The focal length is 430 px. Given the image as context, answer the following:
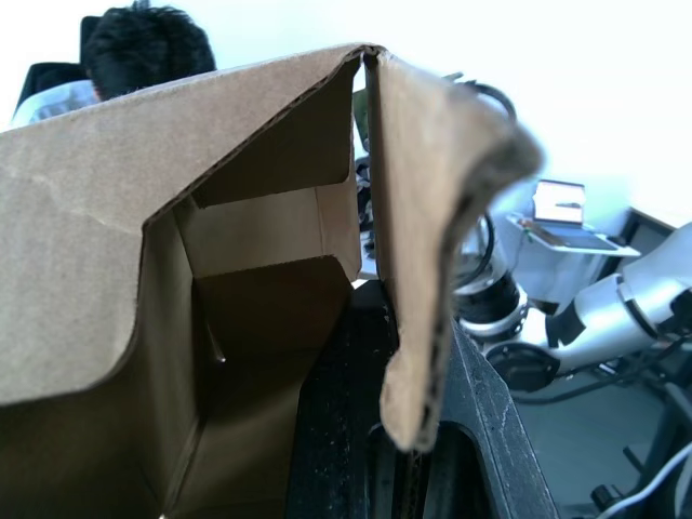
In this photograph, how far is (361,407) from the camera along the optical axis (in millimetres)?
63

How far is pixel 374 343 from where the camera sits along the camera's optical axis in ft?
0.233

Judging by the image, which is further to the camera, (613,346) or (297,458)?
(613,346)

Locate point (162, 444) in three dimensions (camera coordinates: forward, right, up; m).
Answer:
(0.094, -0.041, -0.042)

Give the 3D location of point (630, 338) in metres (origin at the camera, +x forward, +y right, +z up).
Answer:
(0.350, 0.237, -0.067)

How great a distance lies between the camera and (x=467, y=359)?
71 millimetres

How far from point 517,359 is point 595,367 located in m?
0.074

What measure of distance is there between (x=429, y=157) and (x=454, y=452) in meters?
0.043

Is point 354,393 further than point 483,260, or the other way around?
point 483,260

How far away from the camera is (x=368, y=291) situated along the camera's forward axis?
0.086m

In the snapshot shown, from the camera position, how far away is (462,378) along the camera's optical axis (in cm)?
6.8

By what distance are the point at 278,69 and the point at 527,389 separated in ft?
1.385

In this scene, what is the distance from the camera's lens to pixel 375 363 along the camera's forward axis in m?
0.068

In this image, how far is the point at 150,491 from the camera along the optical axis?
0.089 m

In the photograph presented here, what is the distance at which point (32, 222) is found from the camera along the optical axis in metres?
0.054

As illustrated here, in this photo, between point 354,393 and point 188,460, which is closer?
point 354,393

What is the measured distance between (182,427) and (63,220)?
2.70 inches

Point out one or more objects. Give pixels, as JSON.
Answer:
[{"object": "box", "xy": [250, 314]}]
